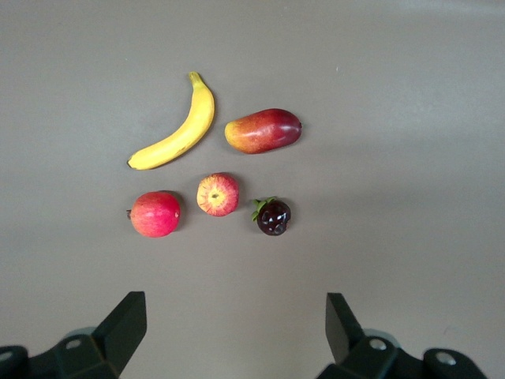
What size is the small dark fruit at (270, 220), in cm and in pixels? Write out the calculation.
Real size ≈ 6.3 cm
Edge pixels: (268, 234), (274, 197)
Apparent size = √((274 - 268)² + (234 - 197)²) = 37 px
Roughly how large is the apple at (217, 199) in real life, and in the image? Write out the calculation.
Real size ≈ 6.8 cm
Edge pixels: (217, 173), (217, 215)
Apparent size = 215 - 173 = 42 px
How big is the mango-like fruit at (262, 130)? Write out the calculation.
Real size ≈ 11.9 cm
Edge pixels: (227, 141), (299, 120)
Apparent size = √((299 - 227)² + (141 - 120)²) = 75 px
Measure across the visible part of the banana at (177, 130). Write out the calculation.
Real size ≈ 16.2 cm
Edge pixels: (151, 168), (208, 88)
Apparent size = √((208 - 151)² + (168 - 88)²) = 98 px
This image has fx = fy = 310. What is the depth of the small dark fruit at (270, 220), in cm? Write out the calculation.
Depth = focal length × real size / apparent size = 310 × 6.3 / 37 = 52.8 cm
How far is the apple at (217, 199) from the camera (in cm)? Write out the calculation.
Depth = focal length × real size / apparent size = 310 × 6.8 / 42 = 50.2 cm
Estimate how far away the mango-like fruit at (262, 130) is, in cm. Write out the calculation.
Depth = focal length × real size / apparent size = 310 × 11.9 / 75 = 49.2 cm
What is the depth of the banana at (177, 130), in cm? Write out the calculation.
Depth = focal length × real size / apparent size = 310 × 16.2 / 98 = 51.2 cm
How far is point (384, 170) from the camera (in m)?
0.53
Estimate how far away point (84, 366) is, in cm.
9.3
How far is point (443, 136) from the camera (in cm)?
51.9
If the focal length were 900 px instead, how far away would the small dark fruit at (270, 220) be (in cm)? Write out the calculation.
Depth = focal length × real size / apparent size = 900 × 6.3 / 37 = 153.2 cm
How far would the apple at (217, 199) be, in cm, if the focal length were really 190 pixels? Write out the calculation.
Depth = focal length × real size / apparent size = 190 × 6.8 / 42 = 30.8 cm
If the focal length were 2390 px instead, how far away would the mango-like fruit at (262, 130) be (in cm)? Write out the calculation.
Depth = focal length × real size / apparent size = 2390 × 11.9 / 75 = 379.2 cm
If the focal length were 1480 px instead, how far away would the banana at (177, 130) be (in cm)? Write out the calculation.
Depth = focal length × real size / apparent size = 1480 × 16.2 / 98 = 244.7 cm
